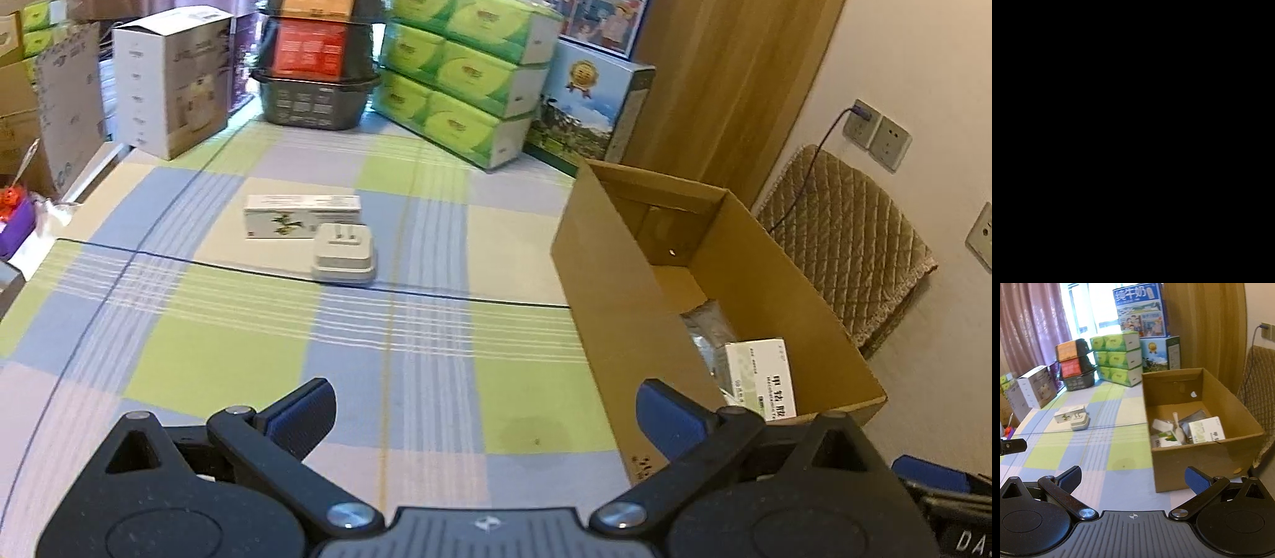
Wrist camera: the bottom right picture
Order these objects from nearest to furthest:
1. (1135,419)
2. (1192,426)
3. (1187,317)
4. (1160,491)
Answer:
(1160,491), (1192,426), (1135,419), (1187,317)

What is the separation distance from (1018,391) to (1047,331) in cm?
73.5

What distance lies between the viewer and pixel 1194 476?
0.354ft

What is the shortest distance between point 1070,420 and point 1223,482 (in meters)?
0.58

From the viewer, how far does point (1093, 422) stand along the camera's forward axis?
1.776 feet

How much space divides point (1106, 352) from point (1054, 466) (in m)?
0.55

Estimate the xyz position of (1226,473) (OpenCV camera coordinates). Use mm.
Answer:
(183, 105, 275)

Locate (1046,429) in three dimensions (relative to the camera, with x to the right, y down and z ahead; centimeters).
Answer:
(-35.9, 3.2, 55.2)

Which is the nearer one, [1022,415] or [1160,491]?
[1160,491]

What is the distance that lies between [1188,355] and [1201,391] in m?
0.38

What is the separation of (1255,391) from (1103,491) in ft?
2.79

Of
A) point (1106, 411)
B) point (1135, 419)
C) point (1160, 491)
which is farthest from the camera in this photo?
point (1106, 411)

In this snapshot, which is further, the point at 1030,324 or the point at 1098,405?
the point at 1030,324

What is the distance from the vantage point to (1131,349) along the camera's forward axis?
2.080 ft

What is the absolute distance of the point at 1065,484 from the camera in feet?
0.30

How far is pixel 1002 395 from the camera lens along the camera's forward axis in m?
0.97

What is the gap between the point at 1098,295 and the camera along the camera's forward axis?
1.36 metres

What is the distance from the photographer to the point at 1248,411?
269mm

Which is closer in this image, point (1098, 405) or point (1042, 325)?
point (1098, 405)

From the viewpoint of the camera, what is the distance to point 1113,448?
43.1 centimetres

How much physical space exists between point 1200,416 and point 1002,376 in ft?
5.81

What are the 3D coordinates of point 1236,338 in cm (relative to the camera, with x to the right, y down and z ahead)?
(59.1, -49.5, 72.0)

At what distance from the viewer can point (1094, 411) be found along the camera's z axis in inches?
23.58
